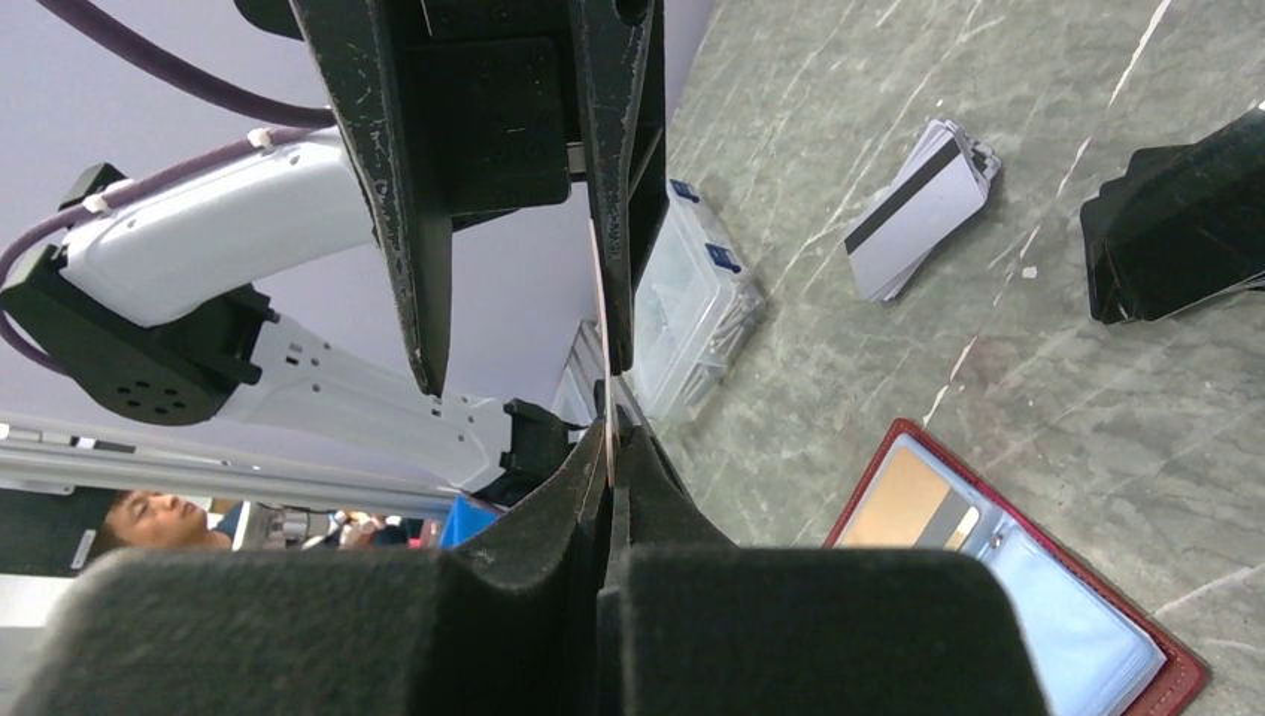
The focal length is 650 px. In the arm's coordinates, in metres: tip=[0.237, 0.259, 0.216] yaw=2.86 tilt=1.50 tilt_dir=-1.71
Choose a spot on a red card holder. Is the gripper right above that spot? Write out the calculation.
Red card holder: at (1174, 686)
Spot straight below the gripper: (1144, 543)
Error right in the picture ≈ -0.007 m (measured in the arm's xy plane; from this camera angle, the point appears right of the landing spot)
Error up in the picture ≈ -0.046 m
Picture right, in the arm's axes = (cos(yaw), sin(yaw)) = (cos(2.86), sin(2.86)) = (-0.961, 0.278)
Picture up, in the arm's axes = (-sin(yaw), cos(yaw)) = (-0.278, -0.961)
Move = error right × picture right + error up × picture up = -0.007 × (-0.961, 0.278) + (-0.046) × (-0.278, -0.961) = (0.020, 0.042) m
Goal = tip + move = (0.237, 0.259) + (0.020, 0.042) = (0.257, 0.301) m
Distance to move = √(0.020² + 0.042²) = 0.047 m
Lined up (within 0.02 m)? 0.047 ≥ 0.02, so no
